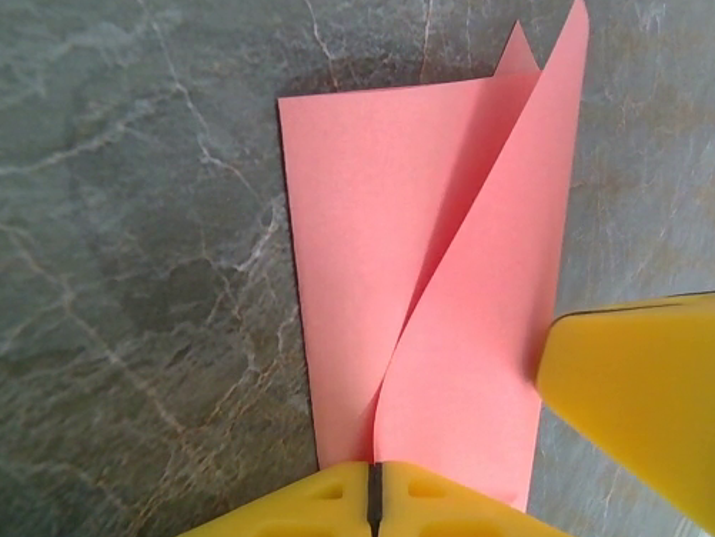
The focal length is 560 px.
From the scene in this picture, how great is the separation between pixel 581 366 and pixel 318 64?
62 mm

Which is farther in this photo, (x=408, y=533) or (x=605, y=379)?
(x=605, y=379)

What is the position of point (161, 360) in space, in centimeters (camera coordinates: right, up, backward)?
(-2.2, -1.1, -6.5)

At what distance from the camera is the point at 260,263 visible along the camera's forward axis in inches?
2.89

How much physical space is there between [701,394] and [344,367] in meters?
0.051

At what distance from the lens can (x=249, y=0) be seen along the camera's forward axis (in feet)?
0.217

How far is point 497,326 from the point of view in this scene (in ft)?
0.360

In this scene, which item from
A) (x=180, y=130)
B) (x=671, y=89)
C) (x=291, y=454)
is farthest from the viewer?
(x=671, y=89)

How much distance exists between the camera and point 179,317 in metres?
0.065

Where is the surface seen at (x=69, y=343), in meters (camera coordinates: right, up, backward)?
(-0.029, -0.008, -0.056)

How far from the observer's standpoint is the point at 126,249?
59 mm

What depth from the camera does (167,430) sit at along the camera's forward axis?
67mm

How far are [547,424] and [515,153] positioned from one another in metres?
0.093

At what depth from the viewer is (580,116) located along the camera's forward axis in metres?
0.147

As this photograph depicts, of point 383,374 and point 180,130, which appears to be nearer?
point 180,130

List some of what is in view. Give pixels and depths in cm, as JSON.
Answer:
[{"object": "paper plane", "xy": [431, 267], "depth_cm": 9.7}]

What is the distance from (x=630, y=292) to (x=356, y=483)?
0.553 ft

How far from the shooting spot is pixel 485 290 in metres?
0.107
